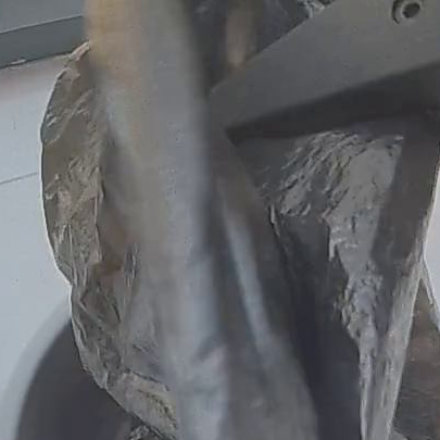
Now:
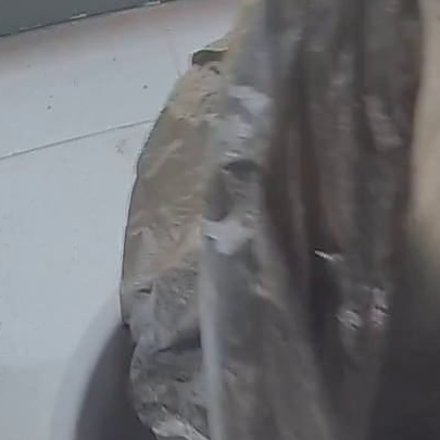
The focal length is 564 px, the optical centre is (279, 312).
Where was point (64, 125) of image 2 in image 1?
[7, 166]
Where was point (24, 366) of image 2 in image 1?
out of view
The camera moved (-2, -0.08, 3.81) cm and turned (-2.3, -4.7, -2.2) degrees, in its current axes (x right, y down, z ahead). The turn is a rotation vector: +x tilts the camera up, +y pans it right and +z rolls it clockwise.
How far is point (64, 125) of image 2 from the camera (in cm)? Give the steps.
Same point in image 1: (7, 166)
Lens distortion: too large to triangulate
Depth by eye ≈ 48.7 cm
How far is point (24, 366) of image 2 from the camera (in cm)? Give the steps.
Same point in image 1: out of view, so can't triangulate
Depth by eye ≈ 43.2 cm
